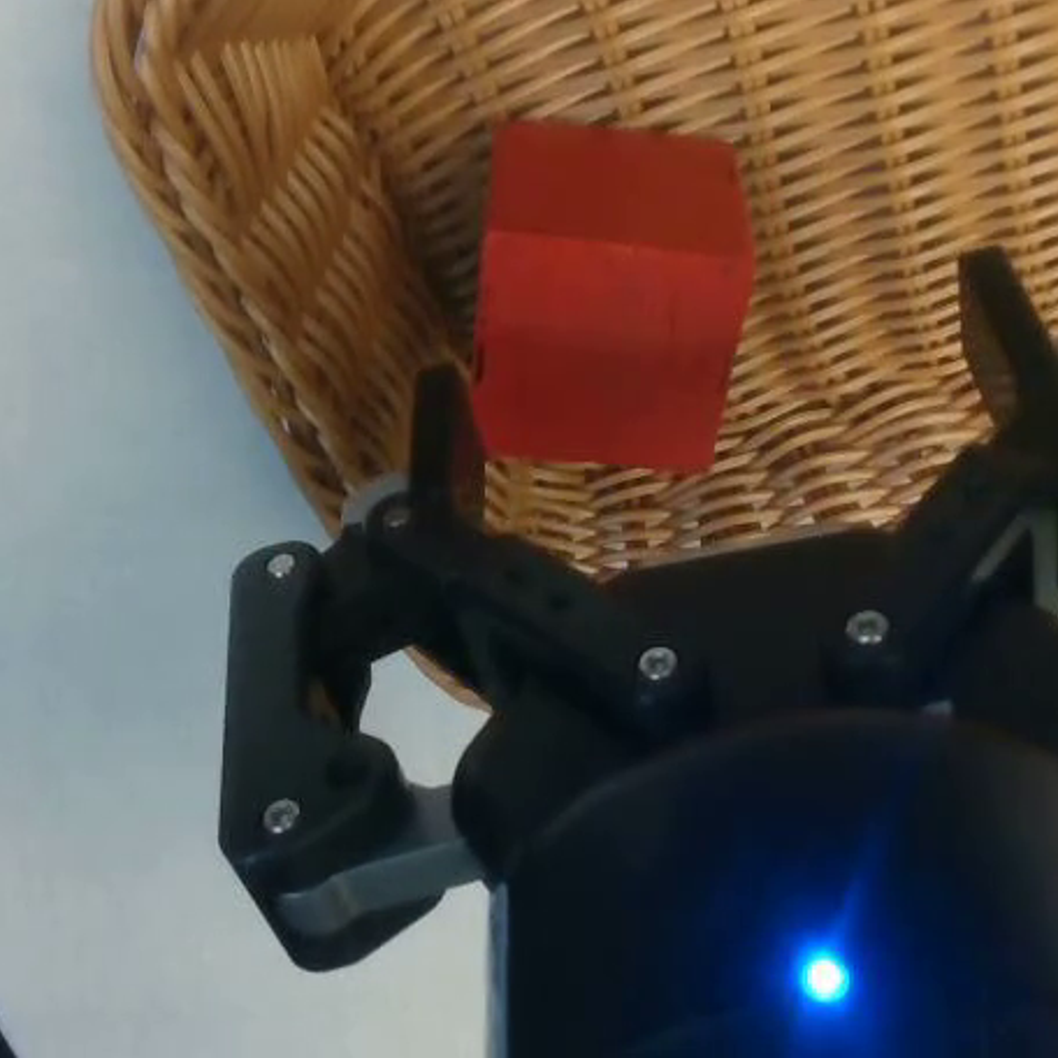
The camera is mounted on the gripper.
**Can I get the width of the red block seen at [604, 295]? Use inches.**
1.9

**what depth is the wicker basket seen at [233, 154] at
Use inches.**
10.0

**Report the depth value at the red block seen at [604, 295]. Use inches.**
10.1

